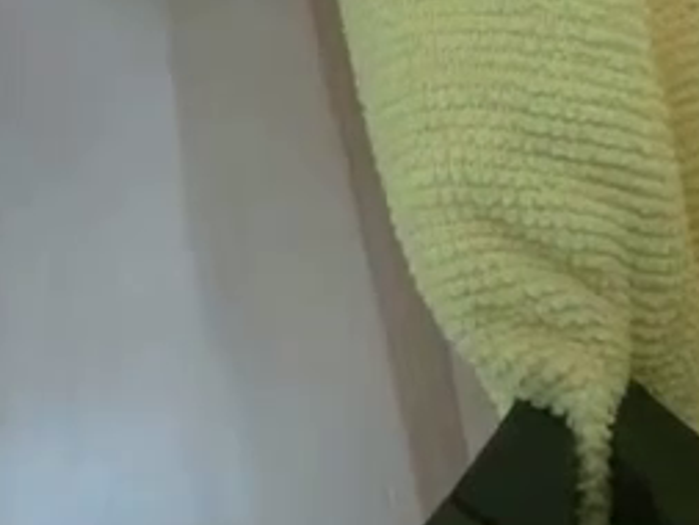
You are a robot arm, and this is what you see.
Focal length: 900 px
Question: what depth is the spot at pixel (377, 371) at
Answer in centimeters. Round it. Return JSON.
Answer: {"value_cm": 13}

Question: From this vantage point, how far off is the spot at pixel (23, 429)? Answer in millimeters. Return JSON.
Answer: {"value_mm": 168}

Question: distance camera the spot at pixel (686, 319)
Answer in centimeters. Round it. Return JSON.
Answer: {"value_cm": 10}

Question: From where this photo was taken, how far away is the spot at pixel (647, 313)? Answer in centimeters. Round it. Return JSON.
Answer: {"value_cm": 10}

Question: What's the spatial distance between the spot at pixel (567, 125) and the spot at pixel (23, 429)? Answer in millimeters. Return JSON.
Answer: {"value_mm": 115}

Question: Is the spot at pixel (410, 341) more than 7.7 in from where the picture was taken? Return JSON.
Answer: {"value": false}

